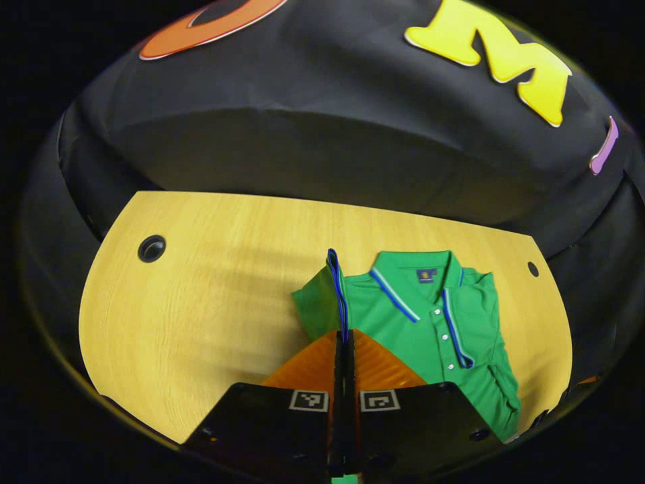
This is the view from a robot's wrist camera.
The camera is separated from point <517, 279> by 31.3 centimeters.
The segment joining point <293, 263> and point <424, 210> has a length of 27.9 centimeters.
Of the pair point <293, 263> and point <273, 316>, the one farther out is point <293, 263>.
